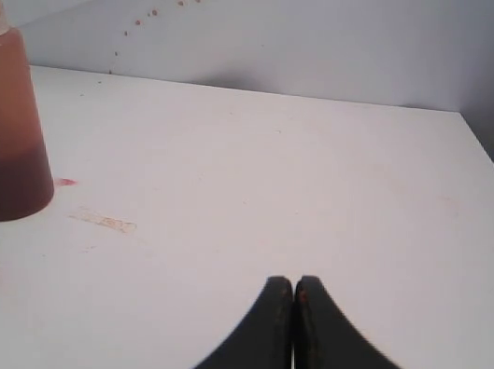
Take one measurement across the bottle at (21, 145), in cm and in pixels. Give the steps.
Physical span ≈ 15.4 cm
Edges: (21, 34), (21, 218)
Apparent span = 218 - 34 = 184 px
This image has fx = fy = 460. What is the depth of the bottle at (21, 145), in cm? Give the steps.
Distance from the camera = focal length · physical span / apparent span = 460 · 15.4 / 184 = 38.5 cm
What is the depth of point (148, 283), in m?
0.356
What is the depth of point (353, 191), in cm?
49.7
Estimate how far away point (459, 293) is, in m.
0.381
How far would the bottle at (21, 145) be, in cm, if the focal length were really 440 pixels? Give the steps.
Distance from the camera = focal length · physical span / apparent span = 440 · 15.4 / 184 = 36.8 cm
